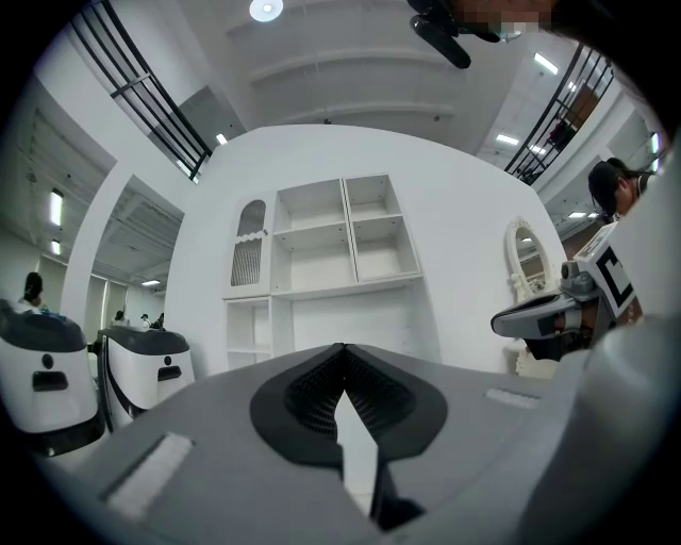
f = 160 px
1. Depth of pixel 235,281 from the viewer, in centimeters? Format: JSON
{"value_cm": 71.3}
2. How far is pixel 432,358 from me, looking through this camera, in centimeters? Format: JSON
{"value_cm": 60.2}
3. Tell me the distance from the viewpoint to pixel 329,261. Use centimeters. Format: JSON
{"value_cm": 96.4}
